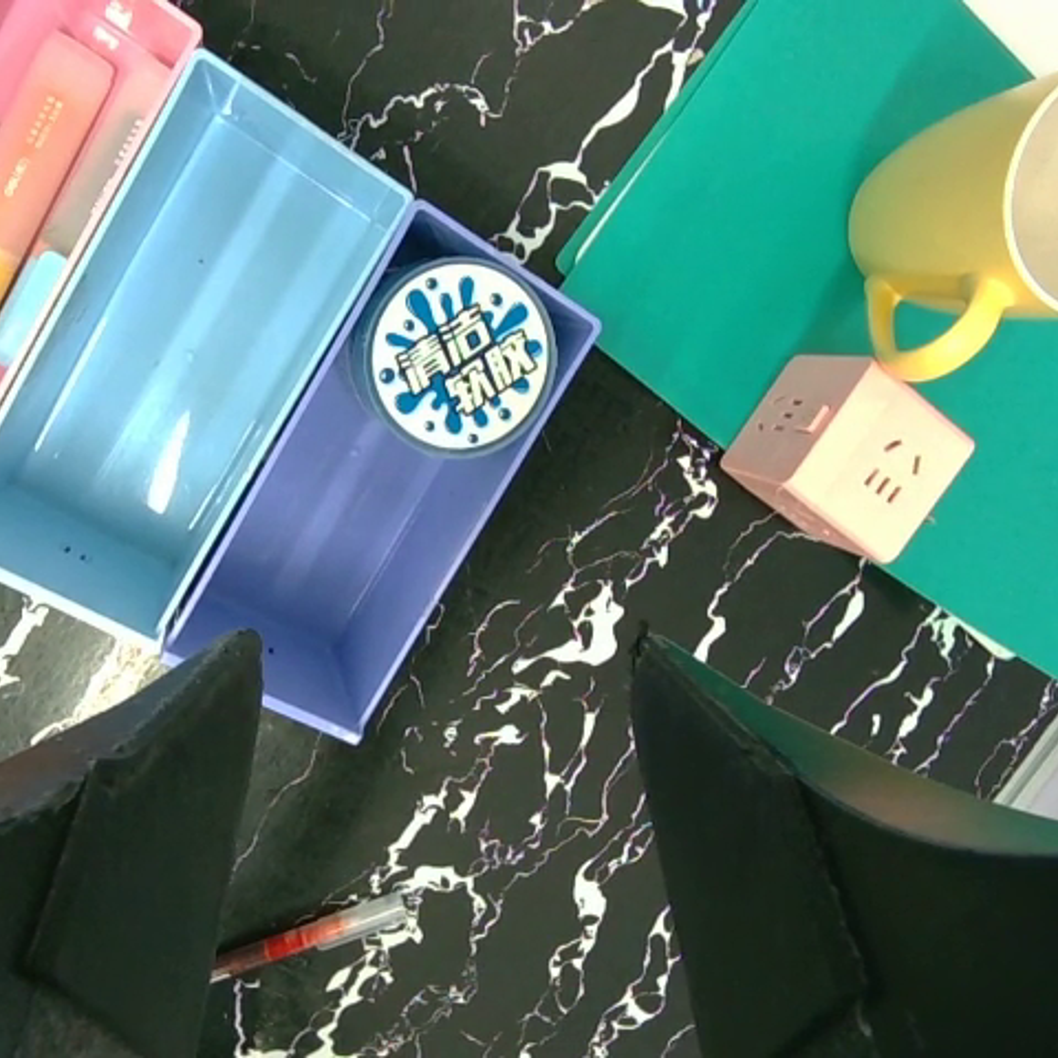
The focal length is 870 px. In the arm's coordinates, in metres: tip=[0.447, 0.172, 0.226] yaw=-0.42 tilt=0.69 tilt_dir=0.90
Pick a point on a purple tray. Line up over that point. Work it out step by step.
Purple tray: at (344, 545)
Where the gripper would land: (340, 484)
Offset right in the image: about 0.002 m
Offset up in the image: about -0.026 m
Image right, in the arm's axes = (cos(yaw), sin(yaw)) = (cos(-0.42), sin(-0.42)) = (0.913, -0.408)
Image up, in the arm's axes = (-sin(yaw), cos(yaw)) = (0.408, 0.913)
Move = offset right * image right + offset up * image up = 0.002 * (0.913, -0.408) + (-0.026) * (0.408, 0.913) = (-0.009, -0.025) m
Target = tip + move = (0.447, 0.172) + (-0.009, -0.025) = (0.438, 0.147) m
Length of the move = sqrt((-0.009)^2 + (-0.025)^2) = 0.027 m
Lined up already (within 0.02 m)? 0.027 >= 0.02, so no
